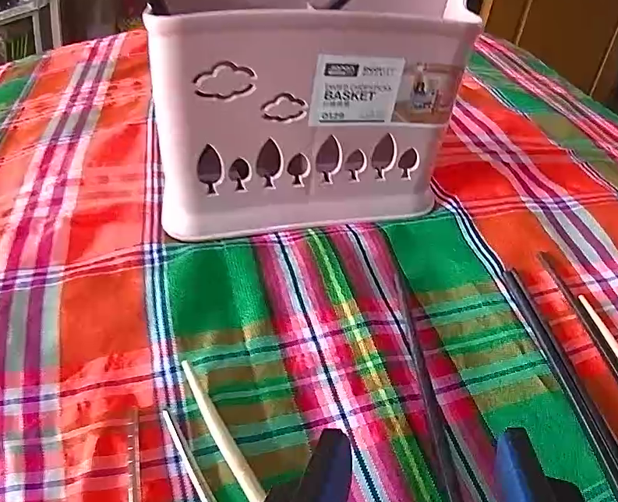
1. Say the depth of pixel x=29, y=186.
about 10.5 inches
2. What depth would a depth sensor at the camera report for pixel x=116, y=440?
about 6.1 inches
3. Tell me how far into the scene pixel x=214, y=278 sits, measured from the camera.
about 8.4 inches
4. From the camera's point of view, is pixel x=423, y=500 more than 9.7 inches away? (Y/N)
N
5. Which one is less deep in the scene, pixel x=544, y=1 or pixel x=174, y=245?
pixel x=174, y=245
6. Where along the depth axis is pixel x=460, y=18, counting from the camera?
about 8.3 inches
